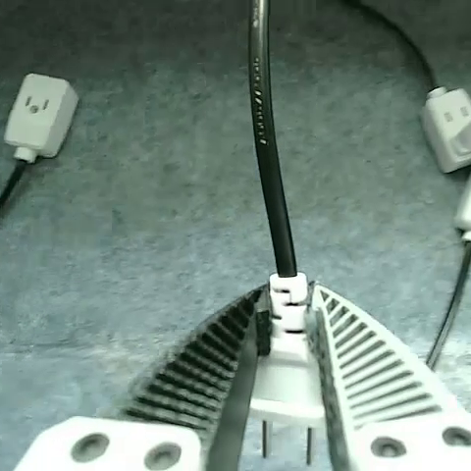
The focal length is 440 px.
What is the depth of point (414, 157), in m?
0.31
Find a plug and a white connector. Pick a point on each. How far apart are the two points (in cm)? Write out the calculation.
Plug: at (43, 108), depth ≈ 28.7 cm
White connector: at (458, 131), depth ≈ 28.8 cm
Gap in the image plane ≈ 26.9 cm
Depth gap = 28.8 − 28.7 = 0.1 cm
Distance = √(gap in the image plane² + depth gap²) = √(26.9² + 0.1²) = 26.9 cm
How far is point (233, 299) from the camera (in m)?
0.28
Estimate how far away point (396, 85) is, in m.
0.32
